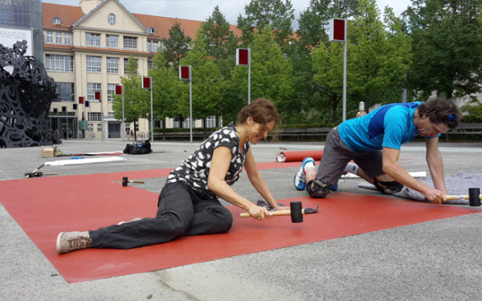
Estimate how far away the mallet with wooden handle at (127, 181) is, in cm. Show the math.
Edge pixels: (121, 181), (144, 181)
Actual size ~ 36.7 cm
Size in the image = 144 - 121 = 23 px
Focal length ~ 450 px
Distance from the camera = focal length * actual size / size in the image = 450 * 36.7 / 23 = 718.0 cm
